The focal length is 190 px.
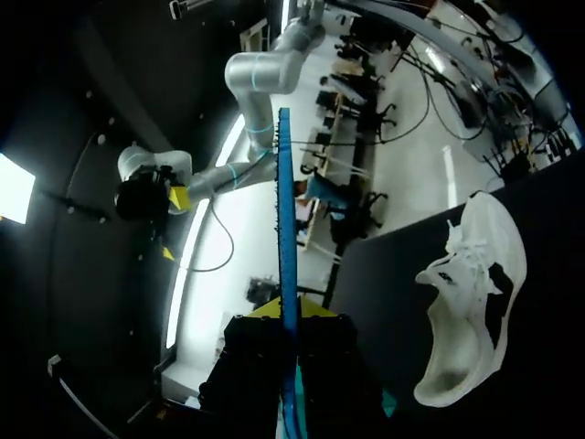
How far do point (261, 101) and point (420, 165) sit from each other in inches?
66.70

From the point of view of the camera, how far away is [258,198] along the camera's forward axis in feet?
11.052

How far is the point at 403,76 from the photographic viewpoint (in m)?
1.945

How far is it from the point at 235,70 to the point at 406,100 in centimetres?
261.9

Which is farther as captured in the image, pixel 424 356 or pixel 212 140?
pixel 212 140

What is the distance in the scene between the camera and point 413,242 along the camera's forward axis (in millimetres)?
401

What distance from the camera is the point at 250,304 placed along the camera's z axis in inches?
117.79

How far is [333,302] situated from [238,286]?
255.5 cm

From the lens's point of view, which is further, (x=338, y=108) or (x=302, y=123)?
(x=302, y=123)

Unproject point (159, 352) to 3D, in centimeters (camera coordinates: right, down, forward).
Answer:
(-252.0, 241.8, 237.7)

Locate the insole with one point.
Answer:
(284, 230)

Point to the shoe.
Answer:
(471,303)

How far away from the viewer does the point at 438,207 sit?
1.167m

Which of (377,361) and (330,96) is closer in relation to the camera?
(377,361)

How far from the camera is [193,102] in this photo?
2633 millimetres

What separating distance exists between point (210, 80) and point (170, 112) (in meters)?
1.251

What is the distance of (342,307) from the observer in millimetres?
718

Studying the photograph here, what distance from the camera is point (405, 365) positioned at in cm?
26.0

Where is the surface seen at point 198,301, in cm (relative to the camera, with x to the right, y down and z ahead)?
(-167.8, 137.0, 296.0)
